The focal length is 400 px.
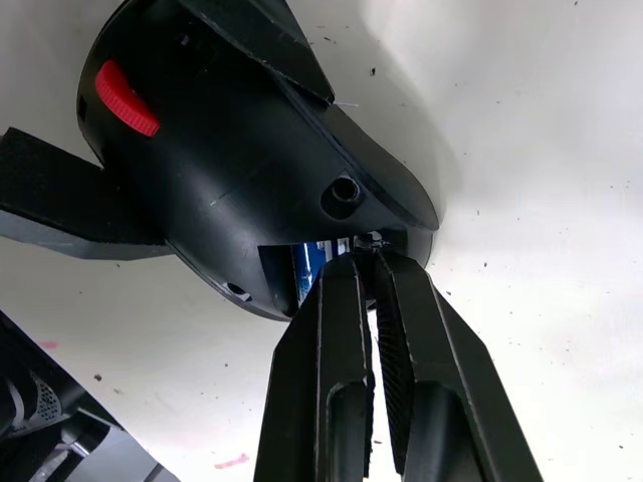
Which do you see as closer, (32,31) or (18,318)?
(32,31)

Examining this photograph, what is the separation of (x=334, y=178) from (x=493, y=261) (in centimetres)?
6.8

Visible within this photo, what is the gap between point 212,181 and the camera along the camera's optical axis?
0.316 feet

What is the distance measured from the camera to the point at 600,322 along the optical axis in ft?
0.43

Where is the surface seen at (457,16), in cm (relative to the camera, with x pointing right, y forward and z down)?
(3.5, 10.0, -5.6)

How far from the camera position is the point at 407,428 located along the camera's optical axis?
6.2cm

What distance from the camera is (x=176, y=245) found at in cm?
10.8

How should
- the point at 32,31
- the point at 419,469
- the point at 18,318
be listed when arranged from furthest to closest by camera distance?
1. the point at 18,318
2. the point at 32,31
3. the point at 419,469

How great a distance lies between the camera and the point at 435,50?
104 mm

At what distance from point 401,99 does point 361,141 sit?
26 mm

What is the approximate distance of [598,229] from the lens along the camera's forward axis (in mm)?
118

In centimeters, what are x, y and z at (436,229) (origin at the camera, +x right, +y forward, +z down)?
(3.3, 11.4, -0.2)

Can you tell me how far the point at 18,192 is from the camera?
0.09m

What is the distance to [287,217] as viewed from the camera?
96 millimetres

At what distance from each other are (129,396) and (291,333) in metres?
0.16

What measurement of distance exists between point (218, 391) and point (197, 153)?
12.6 centimetres

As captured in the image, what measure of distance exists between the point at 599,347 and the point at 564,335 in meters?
0.01

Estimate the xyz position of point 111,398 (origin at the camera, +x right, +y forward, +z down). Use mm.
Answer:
(-102, 188, 79)

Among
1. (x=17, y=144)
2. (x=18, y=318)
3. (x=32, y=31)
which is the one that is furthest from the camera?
(x=18, y=318)

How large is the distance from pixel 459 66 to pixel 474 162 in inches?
1.06

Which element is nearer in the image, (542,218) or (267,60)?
(267,60)

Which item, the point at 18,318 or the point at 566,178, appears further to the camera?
the point at 18,318

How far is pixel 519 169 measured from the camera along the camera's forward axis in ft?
0.37
